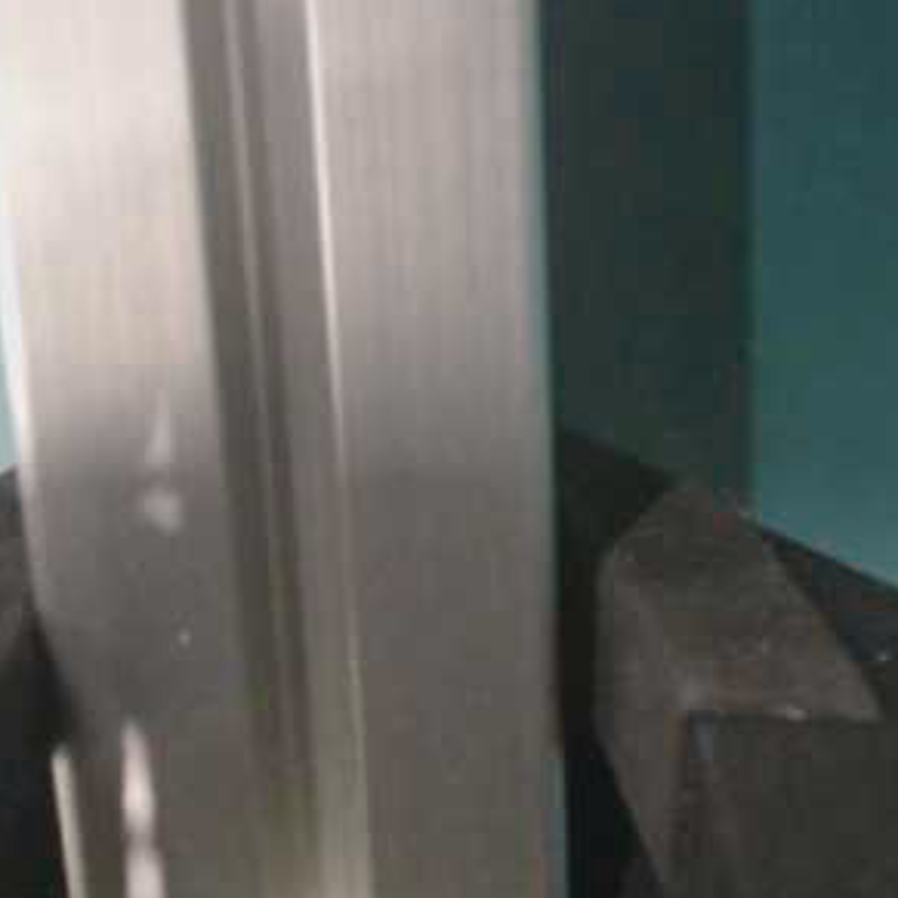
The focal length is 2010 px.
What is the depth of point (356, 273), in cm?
10.9
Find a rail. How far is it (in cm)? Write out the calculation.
Position in the image: (239, 137)
Edge pixels: (8, 376), (545, 357)
Size in pixels = √((545 − 8)² + (376 − 357)²) = 537 px
Real size ≈ 3.0 cm
Depth = focal length × real size / size in pixels = 2010 × 3.0 / 537 = 11.2 cm
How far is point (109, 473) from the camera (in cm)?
11.2
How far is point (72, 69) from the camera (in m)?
0.105
